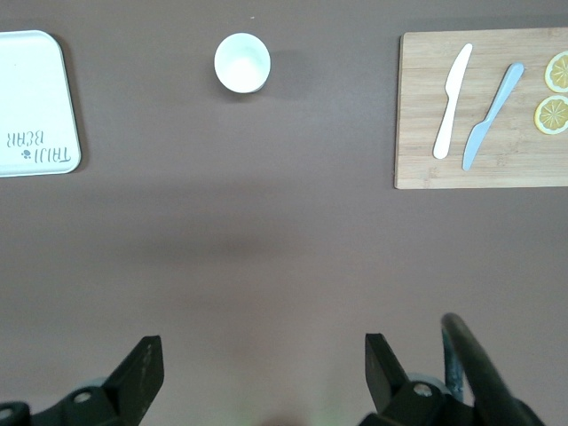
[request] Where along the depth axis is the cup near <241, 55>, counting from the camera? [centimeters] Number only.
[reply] 48.8
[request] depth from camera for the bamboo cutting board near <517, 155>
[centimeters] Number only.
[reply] 54.3
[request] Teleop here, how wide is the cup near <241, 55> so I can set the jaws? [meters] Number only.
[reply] 0.077
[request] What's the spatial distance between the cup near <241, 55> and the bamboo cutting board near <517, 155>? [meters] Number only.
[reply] 0.456
